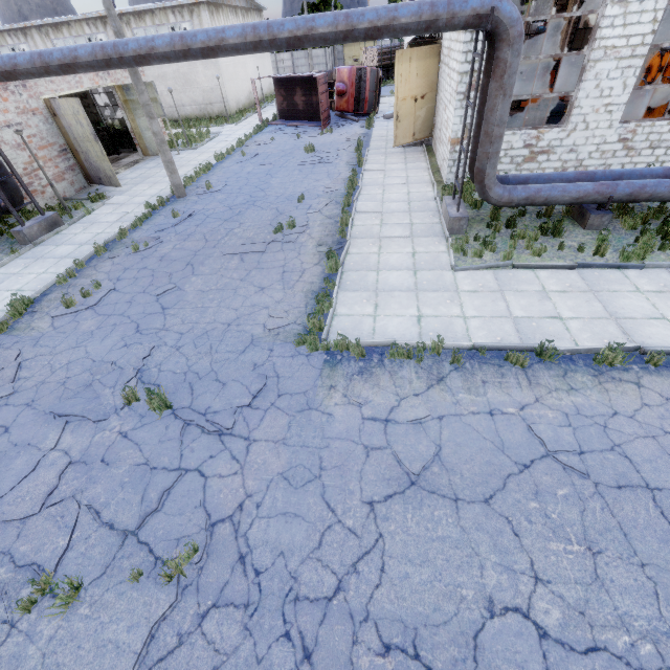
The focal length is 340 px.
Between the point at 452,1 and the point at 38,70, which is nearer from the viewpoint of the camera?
the point at 452,1

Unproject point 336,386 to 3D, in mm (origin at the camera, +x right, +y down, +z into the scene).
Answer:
(30, 986, 6375)

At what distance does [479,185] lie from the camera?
9578 mm

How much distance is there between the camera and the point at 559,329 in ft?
23.0

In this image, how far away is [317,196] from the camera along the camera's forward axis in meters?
14.2

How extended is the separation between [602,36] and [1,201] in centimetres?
2198

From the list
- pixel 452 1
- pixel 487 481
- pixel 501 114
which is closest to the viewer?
pixel 487 481

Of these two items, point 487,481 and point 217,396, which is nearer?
point 487,481

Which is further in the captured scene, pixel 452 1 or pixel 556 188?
pixel 556 188

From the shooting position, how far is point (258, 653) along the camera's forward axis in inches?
145

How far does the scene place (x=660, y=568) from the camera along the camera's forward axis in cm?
392

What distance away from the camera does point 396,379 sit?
6.38 metres

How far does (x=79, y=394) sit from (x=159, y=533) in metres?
3.74

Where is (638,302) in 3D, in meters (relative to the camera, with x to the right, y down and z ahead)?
(6.71, -0.73, 7.42)

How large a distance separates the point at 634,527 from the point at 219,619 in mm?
5248

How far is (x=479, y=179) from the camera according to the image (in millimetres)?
9461

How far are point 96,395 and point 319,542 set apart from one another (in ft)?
17.6

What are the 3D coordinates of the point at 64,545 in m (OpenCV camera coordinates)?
(-3.72, 2.90, 4.61)

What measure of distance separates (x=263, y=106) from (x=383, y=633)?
43878mm

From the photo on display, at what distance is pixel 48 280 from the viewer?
10.6 meters

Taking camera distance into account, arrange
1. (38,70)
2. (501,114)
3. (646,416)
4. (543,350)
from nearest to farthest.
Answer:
(646,416)
(543,350)
(501,114)
(38,70)

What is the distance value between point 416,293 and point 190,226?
30.8ft

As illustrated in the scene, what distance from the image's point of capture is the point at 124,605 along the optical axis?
4.08 metres
